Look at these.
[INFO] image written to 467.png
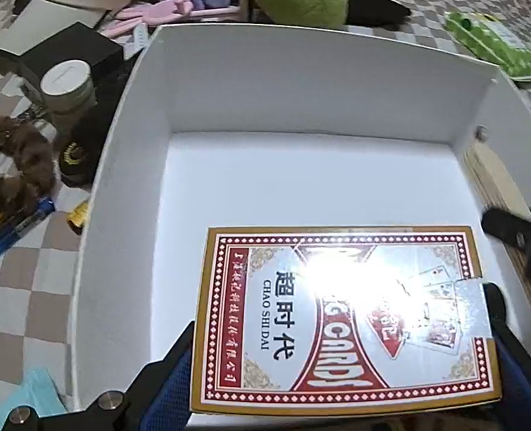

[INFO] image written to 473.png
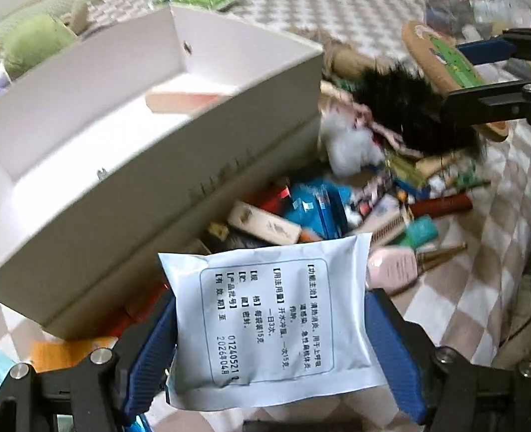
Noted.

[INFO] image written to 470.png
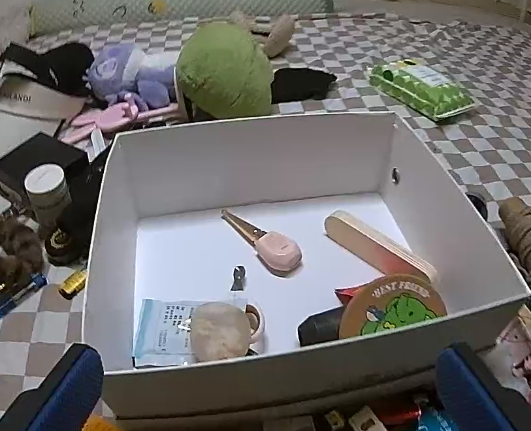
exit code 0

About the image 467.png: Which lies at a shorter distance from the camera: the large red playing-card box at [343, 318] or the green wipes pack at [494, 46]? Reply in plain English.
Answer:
The large red playing-card box, by the look of it.
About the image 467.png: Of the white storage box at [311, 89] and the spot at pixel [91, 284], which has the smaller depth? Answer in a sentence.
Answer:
The nearer one is the spot at pixel [91, 284].
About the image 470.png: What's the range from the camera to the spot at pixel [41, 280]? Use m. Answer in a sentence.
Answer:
It's roughly 0.379 meters from the lens.
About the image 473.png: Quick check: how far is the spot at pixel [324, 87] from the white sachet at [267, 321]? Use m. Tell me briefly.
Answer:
Around 0.315 meters.
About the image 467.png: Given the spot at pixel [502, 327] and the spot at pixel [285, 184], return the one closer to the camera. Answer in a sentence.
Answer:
It's the spot at pixel [502, 327].
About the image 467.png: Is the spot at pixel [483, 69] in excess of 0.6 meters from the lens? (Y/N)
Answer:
N
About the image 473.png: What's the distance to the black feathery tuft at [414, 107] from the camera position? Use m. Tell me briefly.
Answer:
Around 0.284 meters.
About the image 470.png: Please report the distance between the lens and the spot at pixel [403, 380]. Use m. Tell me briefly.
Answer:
Looks like 0.273 meters.
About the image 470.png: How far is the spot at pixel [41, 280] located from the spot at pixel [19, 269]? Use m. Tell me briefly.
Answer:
Roughly 0.030 meters in a straight line.
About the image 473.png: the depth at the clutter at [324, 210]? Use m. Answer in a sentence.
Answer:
Its depth is about 0.251 meters.
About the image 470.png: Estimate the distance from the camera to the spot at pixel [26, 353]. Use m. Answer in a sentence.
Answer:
Its depth is about 0.319 meters.
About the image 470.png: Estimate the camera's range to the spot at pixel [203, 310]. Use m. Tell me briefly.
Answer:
0.316 meters or so.
